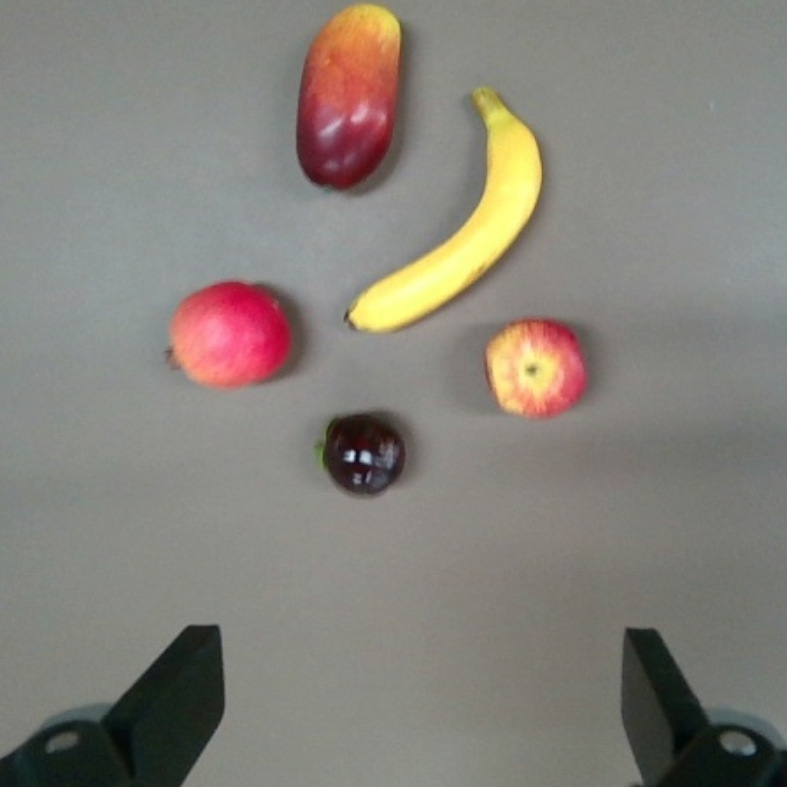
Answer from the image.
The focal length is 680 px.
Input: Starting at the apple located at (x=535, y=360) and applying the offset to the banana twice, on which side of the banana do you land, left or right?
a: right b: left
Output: b
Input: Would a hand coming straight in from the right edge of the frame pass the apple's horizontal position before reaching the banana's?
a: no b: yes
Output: b
